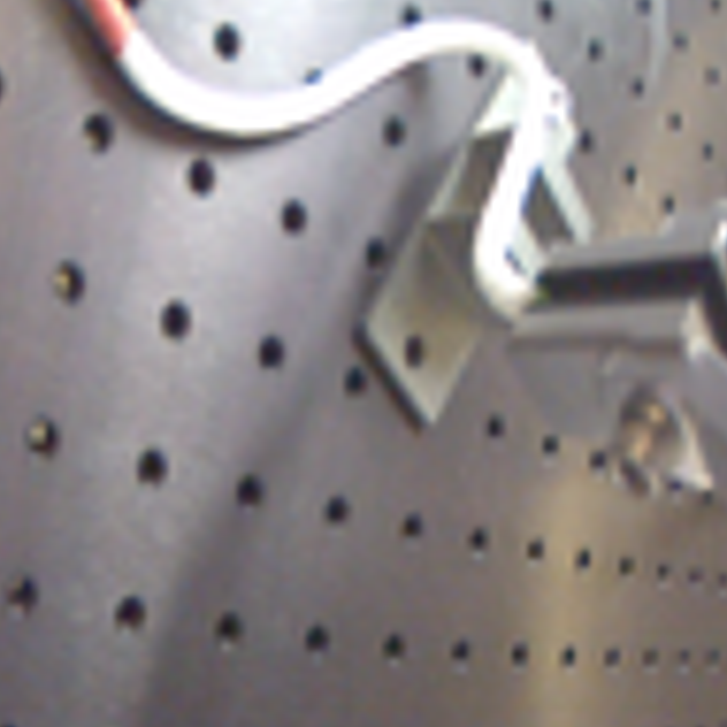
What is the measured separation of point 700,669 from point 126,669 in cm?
24.1

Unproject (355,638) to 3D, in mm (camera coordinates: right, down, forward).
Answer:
(-2, 53, 203)

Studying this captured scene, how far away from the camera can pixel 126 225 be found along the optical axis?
0.165m

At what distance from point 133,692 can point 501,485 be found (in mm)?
114

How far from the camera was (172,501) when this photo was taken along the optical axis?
0.568 ft

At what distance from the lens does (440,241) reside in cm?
20.5

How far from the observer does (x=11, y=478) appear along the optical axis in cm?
15.2

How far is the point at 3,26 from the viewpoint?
5.77 inches

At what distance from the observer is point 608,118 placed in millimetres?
256

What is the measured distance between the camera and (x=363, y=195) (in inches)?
7.86

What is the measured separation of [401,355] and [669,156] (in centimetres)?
13.9

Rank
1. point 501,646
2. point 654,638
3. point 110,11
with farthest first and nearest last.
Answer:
point 654,638, point 501,646, point 110,11

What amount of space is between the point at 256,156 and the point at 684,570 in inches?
8.30

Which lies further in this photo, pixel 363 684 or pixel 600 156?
pixel 600 156

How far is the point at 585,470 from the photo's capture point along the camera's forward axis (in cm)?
25.4

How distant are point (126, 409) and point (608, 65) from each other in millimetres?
181

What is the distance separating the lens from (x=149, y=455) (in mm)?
177

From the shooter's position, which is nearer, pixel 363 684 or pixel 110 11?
pixel 110 11

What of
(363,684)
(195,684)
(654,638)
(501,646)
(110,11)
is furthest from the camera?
(654,638)

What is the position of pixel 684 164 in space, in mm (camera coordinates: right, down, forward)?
(122, -56, 285)

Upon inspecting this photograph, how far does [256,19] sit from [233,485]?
0.268 feet

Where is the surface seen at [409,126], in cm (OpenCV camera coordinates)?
(1.2, -4.7, 20.7)
